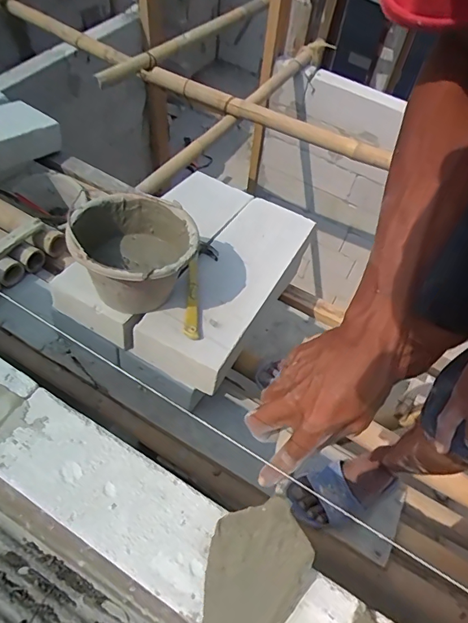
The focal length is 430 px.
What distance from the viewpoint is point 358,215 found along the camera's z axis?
7.579 ft

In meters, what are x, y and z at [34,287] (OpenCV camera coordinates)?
(-0.506, -0.061, 1.083)

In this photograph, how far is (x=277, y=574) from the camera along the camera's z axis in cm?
37.7

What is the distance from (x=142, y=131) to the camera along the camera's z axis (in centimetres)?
237.2

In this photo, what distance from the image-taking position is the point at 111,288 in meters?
0.805

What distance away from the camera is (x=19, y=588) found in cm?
167.7

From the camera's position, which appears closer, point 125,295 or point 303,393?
point 303,393

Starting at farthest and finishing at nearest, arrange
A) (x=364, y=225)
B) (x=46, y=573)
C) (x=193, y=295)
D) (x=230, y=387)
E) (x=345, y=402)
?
(x=364, y=225), (x=46, y=573), (x=230, y=387), (x=193, y=295), (x=345, y=402)

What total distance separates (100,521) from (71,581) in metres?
1.650

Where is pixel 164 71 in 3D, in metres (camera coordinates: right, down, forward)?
(-0.261, -0.898, 1.599)

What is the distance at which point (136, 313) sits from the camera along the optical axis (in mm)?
868

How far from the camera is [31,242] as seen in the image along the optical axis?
3.735ft

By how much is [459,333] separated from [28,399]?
0.575 metres

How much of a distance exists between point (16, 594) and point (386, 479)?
5.216ft

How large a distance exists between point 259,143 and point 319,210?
504mm

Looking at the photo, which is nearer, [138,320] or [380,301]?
[380,301]

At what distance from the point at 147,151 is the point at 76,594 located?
7.239 feet

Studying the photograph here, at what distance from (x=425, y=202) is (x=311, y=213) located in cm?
218.8

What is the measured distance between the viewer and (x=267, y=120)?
1.699 m

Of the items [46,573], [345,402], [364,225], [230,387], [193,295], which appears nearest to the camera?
[345,402]

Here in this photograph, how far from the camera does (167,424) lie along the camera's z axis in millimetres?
955

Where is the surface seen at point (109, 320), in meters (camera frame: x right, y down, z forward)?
(-0.257, 0.019, 0.882)

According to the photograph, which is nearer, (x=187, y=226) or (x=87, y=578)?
(x=187, y=226)
